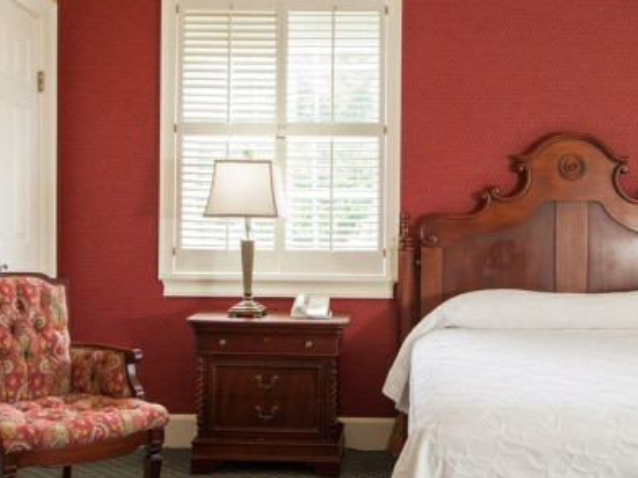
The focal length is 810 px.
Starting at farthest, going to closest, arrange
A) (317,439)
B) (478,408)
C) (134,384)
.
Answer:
(317,439) → (134,384) → (478,408)

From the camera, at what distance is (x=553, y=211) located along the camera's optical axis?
4.10 metres

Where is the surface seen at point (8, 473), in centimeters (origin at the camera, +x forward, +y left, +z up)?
(264, 101, -77)

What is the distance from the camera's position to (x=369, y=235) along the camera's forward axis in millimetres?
4227

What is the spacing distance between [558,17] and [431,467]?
9.72 feet

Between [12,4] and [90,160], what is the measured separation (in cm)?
85

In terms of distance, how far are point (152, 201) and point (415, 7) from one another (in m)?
1.71

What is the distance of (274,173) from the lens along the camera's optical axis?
393 centimetres

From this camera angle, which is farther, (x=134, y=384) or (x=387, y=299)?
(x=387, y=299)

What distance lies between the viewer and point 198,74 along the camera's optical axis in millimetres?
4313

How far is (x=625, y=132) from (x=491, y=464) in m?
2.71

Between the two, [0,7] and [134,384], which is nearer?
[134,384]

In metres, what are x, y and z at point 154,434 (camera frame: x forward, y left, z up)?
(2.97, 0.61, -0.72)

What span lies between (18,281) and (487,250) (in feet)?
7.31

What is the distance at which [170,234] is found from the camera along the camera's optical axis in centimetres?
430

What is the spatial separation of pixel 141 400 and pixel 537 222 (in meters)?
2.18

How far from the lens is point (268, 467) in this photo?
385 centimetres

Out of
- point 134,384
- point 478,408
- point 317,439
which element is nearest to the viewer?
point 478,408

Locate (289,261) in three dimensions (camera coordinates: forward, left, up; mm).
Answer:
(4248, 152, -122)

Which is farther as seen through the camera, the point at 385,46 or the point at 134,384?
the point at 385,46

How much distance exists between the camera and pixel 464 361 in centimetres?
281

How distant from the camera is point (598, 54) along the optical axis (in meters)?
4.21

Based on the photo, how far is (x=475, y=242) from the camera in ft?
13.5
